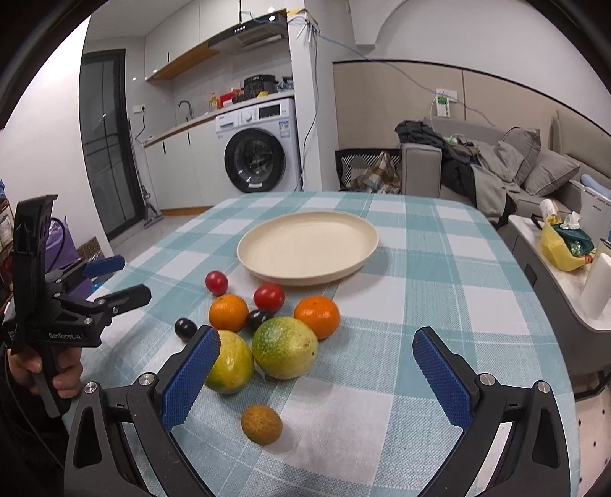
what depth is the yellow-green round fruit near 231,363 at
Answer:
5.6 inches.
How far back from the lens is pixel 362,153?
Answer:
66.9 inches.
Depth check: which is nearer the camera, the small brown longan near 262,424 or pixel 451,99?
Answer:
The small brown longan near 262,424.
What's farther from the viewpoint: pixel 403,211 or pixel 312,279?
Answer:
Pixel 403,211.
Hey, which is nearer the camera, pixel 388,244 or pixel 156,210?
Answer:
Pixel 388,244.
distance pixel 403,211 and pixel 388,244
Answer:
5.9 inches.
Looking at this photo, what's the depth of pixel 488,352?
Answer:
6.3 inches.
